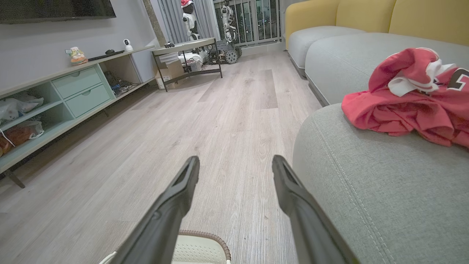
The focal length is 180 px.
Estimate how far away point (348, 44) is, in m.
1.072
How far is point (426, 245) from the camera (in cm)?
18.9
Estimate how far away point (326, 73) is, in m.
1.074
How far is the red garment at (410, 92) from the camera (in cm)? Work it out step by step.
Real size ≈ 13.6 cm
Edge pixels: (403, 134), (419, 48)
Apparent size = √((419 − 403)² + (134 − 48)²) = 87 px
Distance from the camera = focal length × real size ÷ apparent size = 180 × 13.6 ÷ 87 = 28.1 cm
